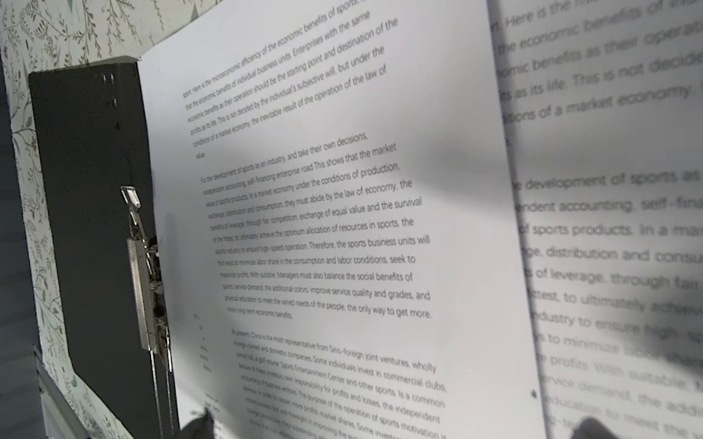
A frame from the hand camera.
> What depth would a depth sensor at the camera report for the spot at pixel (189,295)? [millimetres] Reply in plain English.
Approximately 269 mm.
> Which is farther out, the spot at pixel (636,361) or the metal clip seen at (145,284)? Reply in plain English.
The metal clip seen at (145,284), by depth.
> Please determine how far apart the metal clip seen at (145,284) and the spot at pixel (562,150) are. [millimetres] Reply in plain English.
About 254 mm apart.
